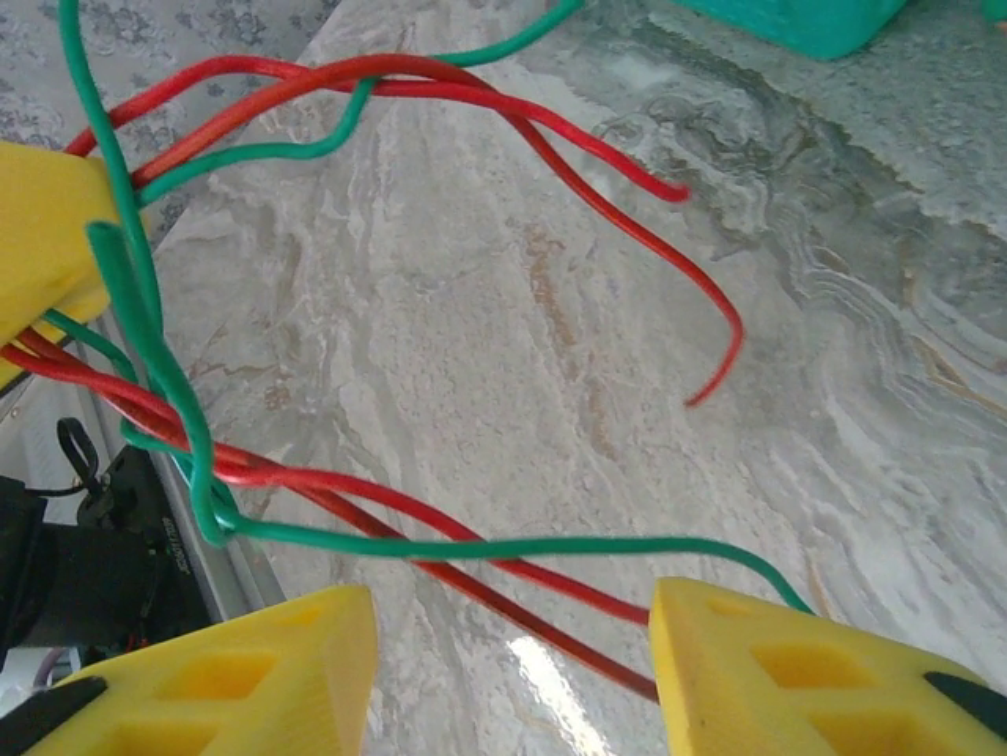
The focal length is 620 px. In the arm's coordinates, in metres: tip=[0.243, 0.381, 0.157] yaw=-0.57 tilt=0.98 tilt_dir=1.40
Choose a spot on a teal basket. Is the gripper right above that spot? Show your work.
Teal basket: at (826, 30)
Going straight down, the gripper lands at: (723, 634)
Error right in the image: about 0.076 m
Error up in the image: about 0.198 m
Image right, in the arm's axes = (cos(yaw), sin(yaw)) = (cos(-0.57), sin(-0.57)) = (0.842, -0.540)
Image up, in the arm's axes = (-sin(yaw), cos(yaw)) = (0.540, 0.842)
Move = error right * image right + error up * image up = 0.076 * (0.842, -0.540) + 0.198 * (0.540, 0.842) = (0.171, 0.126) m
Goal = tip + move = (0.243, 0.381) + (0.171, 0.126) = (0.414, 0.507) m
Distance to move = sqrt(0.171^2 + 0.126^2) = 0.212 m
Lined up (within 0.02 m)? 0.212 >= 0.02, so no
